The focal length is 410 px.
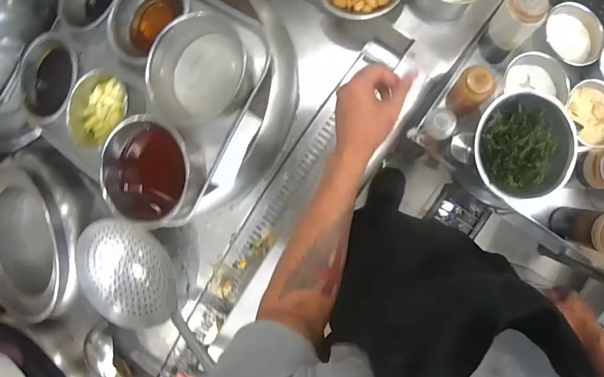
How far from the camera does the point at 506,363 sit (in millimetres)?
276

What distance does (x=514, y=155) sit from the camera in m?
0.559

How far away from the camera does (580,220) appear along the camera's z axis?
1.809ft

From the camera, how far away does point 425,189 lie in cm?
138.0

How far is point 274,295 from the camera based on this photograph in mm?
474

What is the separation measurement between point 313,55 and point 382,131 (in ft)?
1.091

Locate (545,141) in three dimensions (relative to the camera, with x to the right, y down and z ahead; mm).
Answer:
(382, -73, 556)

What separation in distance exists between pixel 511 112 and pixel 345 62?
32.9cm

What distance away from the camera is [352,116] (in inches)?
18.67

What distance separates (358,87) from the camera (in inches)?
18.65

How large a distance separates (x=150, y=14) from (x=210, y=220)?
39.6cm

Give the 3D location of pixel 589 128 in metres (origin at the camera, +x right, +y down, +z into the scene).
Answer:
(0.519, -0.108, 0.600)

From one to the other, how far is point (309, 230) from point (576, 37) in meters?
0.599

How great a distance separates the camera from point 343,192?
47.8 cm

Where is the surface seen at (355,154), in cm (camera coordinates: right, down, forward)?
(6.4, -4.0, 47.8)

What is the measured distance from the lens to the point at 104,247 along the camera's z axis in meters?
0.758
